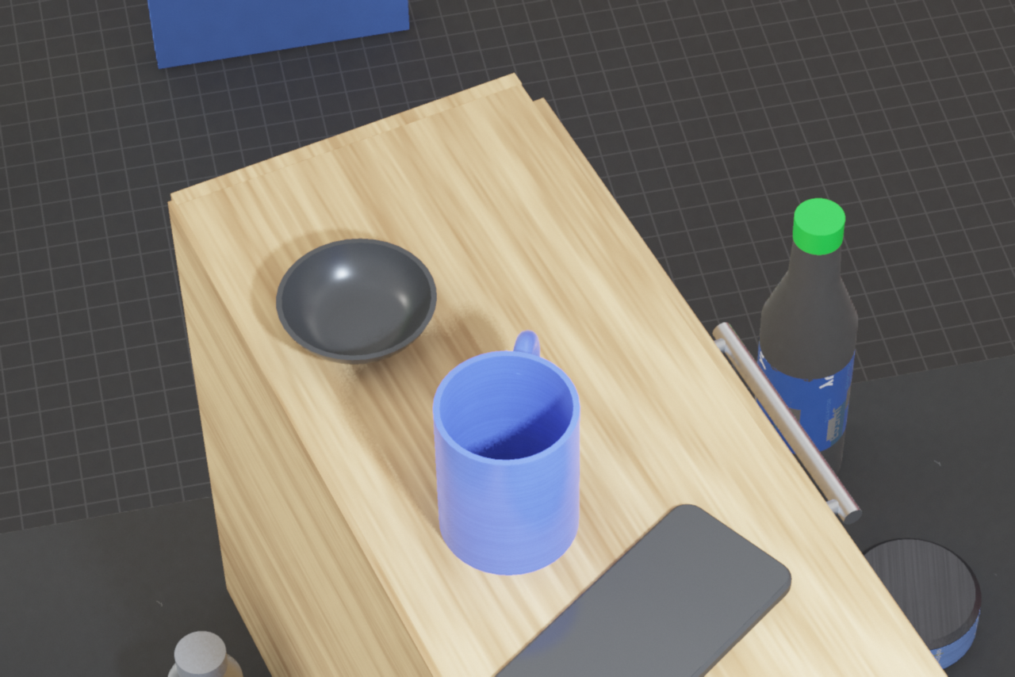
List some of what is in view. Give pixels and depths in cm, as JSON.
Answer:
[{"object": "mug", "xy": [509, 495], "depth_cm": 135.7}, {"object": "bowl", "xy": [356, 300], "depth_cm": 151.6}]

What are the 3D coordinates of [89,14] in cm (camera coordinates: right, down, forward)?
(-51.1, -39.6, 355.2)

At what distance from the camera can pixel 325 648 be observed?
5.251 ft

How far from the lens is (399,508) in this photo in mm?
1433

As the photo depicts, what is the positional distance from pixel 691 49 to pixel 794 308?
1.760 metres

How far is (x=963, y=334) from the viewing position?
3.201 meters

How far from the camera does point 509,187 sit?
157.2 centimetres

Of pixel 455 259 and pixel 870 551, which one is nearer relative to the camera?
pixel 455 259

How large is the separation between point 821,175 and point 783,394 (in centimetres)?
157.1

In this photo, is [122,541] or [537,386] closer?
[537,386]

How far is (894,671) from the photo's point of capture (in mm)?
1367

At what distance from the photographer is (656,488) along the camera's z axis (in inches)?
56.64

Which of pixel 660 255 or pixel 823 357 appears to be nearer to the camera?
pixel 823 357

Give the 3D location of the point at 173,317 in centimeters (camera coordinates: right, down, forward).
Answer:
(-37.2, -2.3, 323.4)

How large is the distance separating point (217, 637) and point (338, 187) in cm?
29.8

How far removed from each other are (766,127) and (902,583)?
166.6 cm

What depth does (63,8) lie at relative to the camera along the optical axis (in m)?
3.560

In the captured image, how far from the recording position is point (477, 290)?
152.5 cm
